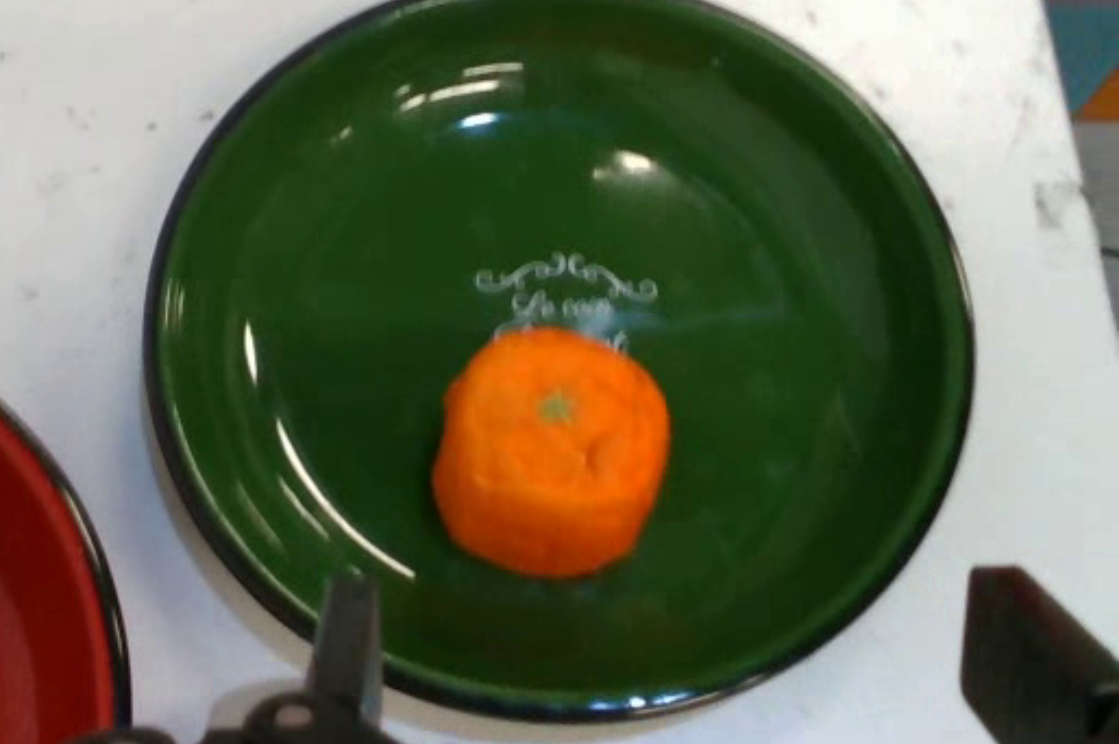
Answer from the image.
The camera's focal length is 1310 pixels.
Query: Scanned at equal distance, which of the orange fruit at (554, 449) or the green plate at (769, 164) would fill more pixels of a time-of-flight sensor's image?
(a) the orange fruit
(b) the green plate
Result: (b) the green plate
Query: Would the centre of the photo get closer to the green plate at (769, 164) if the green plate at (769, 164) were nudged slightly rightward?
(a) yes
(b) no
Result: (b) no
Query: Suppose the arm on whichever side of the frame is closer handles the green plate at (769, 164). Is that the right-side arm?
(a) no
(b) yes
Result: (b) yes
Query: Would a sleeve tailored to the orange fruit at (554, 449) be too loose on the green plate at (769, 164)?
(a) no
(b) yes
Result: (a) no
